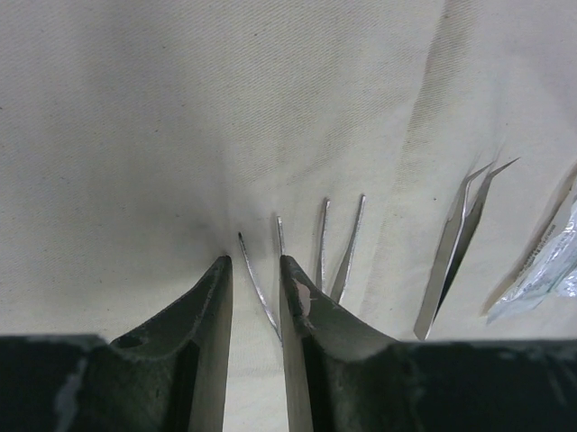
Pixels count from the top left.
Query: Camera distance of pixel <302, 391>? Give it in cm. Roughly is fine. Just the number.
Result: 8
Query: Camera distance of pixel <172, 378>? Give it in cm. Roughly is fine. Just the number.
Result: 5
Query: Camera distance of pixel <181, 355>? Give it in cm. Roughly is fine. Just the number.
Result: 6
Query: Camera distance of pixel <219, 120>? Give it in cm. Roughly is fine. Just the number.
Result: 11
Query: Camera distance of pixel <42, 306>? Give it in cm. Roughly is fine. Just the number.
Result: 13
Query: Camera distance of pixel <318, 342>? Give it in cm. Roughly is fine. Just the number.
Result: 7
